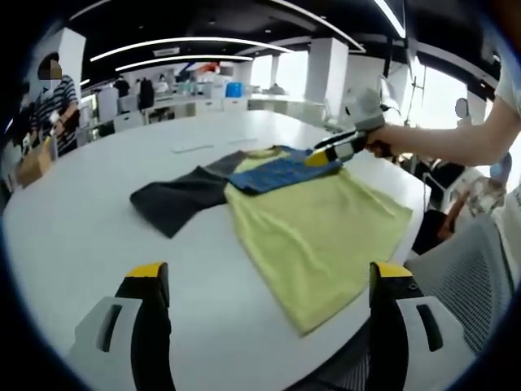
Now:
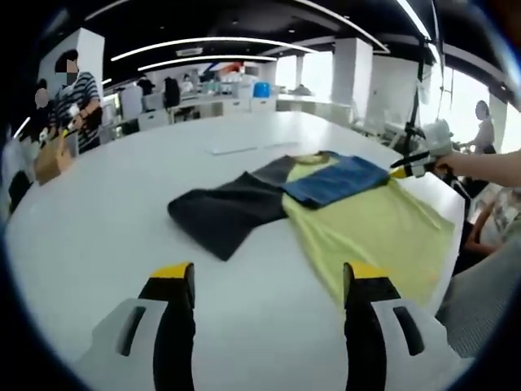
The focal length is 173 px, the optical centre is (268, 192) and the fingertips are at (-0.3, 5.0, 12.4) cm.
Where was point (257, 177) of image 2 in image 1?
[208, 170]
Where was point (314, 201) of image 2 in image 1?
[253, 189]
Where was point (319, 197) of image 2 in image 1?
[260, 185]
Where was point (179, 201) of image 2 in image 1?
[139, 193]
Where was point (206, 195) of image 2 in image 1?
[161, 186]
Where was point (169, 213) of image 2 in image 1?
[131, 203]
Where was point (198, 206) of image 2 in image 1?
[153, 196]
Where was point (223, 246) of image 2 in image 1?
[170, 227]
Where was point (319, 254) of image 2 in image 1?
[250, 235]
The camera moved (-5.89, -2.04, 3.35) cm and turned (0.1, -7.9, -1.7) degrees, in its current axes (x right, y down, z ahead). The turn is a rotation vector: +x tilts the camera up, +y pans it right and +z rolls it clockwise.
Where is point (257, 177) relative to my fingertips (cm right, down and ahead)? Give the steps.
Same point in image 1: (208, 170)
Lens distortion: too large to triangulate
Depth: about 34.3 cm
Right of the camera: about -2.1 cm
Down from the camera: about -2.8 cm
Offset = (right, down, depth) - fingertips = (-2.1, -2.8, 34.3) - (-0.3, 5.0, 12.4) = (-1.8, -7.8, 21.9) cm
If I closed now, would that point be between the fingertips? no
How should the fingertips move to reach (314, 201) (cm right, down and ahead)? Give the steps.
Same point in image 1: (253, 189)
Lens distortion: small
Without the rotation = (253, 189) rotated by (-0.1, 7.9, 1.7) degrees = (277, 189)
Disparity in x = 277 - 314 = -37 px
Pixels from centre = 277 - 268 = 9 px
Depth = (focal length * move right - pixels from centre * move ahead) / disparity = (173 * (-5.89) - 9 * 3.35) / (-37) = (-1018.97 - 30.15) / (-37) = -1049.12 / (-37) = 28.4 cm
Right of the camera: about 7.8 cm
Down from the camera: about 1.6 cm
Offset = (right, down, depth) - fingertips = (7.8, 1.6, 28.4) - (-0.3, 5.0, 12.4) = (8.1, -3.4, 16.0) cm
If I closed now, would that point be between the fingertips? no
